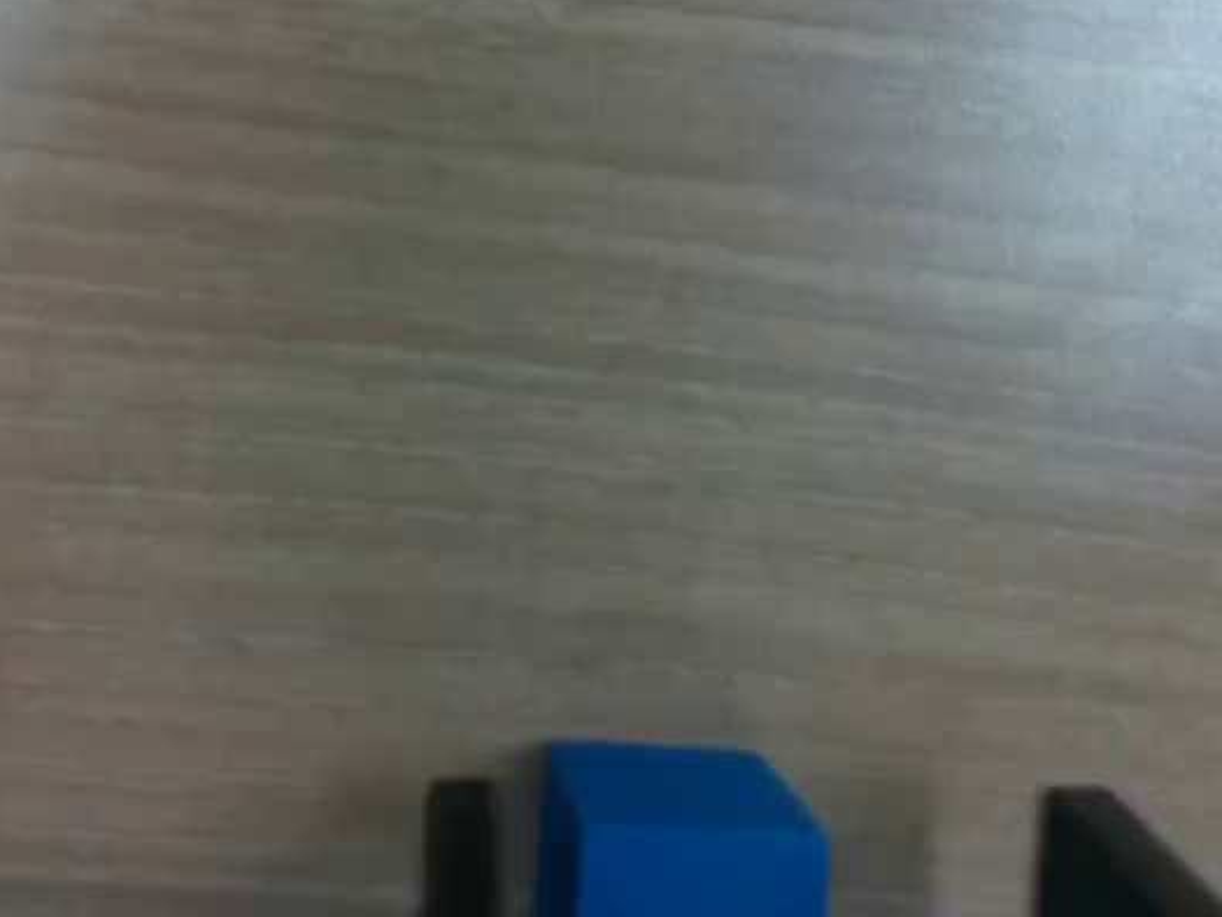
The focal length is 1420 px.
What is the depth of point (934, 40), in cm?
16.6
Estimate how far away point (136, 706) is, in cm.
16.2
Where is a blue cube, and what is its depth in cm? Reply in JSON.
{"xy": [650, 829], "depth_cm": 14.3}
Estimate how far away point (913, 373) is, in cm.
16.8
